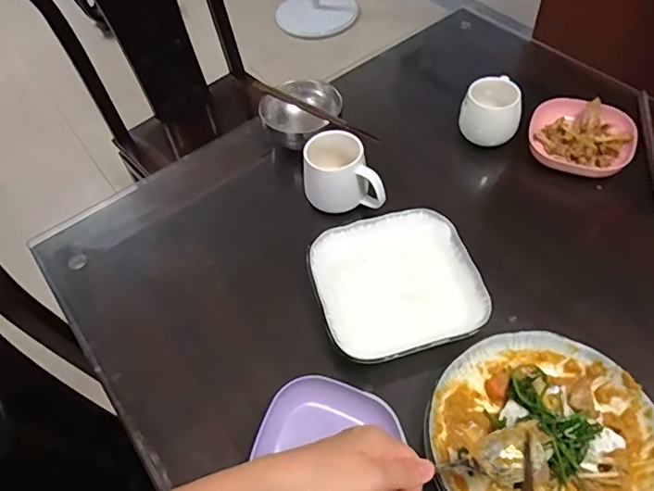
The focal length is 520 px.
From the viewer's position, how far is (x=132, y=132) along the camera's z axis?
5.022ft

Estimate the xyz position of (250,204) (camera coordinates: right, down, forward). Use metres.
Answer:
(-0.116, -0.062, 0.792)

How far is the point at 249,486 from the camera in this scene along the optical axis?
350mm

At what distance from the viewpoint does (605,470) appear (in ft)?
1.63

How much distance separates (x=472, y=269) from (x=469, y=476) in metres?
0.24

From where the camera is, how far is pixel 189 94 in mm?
1633

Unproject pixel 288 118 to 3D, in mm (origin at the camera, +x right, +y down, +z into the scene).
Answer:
(-63, -209, 857)

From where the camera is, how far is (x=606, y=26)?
1.58 m

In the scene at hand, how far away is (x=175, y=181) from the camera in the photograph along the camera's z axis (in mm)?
826

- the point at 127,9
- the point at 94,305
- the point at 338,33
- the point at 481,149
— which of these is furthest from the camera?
the point at 338,33

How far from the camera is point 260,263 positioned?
73.7 cm

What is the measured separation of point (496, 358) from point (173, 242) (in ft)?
1.56

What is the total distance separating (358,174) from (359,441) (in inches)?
16.18

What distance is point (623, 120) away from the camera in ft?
2.61

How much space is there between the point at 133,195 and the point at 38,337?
0.813 ft

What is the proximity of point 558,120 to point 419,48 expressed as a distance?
34.1 centimetres

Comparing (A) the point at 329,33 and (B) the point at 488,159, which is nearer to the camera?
(B) the point at 488,159

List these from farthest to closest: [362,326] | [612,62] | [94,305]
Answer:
[612,62], [94,305], [362,326]

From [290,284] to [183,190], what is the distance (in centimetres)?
24.8

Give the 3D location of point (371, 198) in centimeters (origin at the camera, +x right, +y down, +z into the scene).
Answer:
(6.3, -6.6, 73.6)

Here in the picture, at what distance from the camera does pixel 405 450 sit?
402 millimetres

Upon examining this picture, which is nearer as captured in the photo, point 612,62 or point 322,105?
point 322,105
